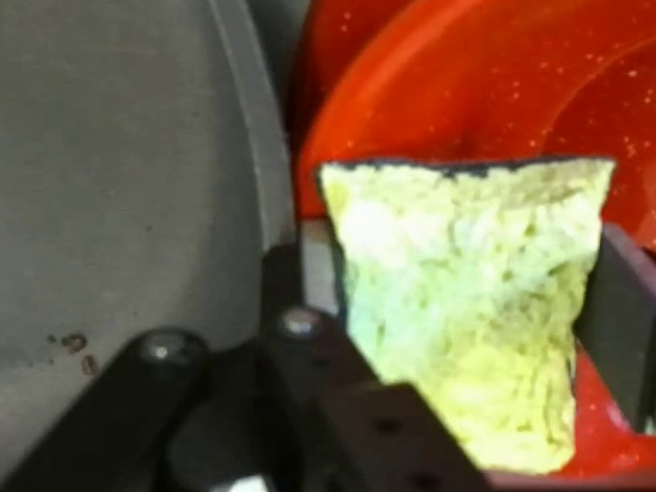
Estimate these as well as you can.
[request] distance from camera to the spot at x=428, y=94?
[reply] 17.0 centimetres.
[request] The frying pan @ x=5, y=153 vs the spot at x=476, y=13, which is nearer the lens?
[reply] The spot at x=476, y=13.
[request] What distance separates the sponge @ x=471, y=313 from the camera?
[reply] 15.9 centimetres.
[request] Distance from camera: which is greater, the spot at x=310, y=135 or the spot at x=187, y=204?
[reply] The spot at x=187, y=204.
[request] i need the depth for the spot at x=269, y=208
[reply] 16.3 centimetres.
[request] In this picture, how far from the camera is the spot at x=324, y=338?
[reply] 12.5 centimetres.
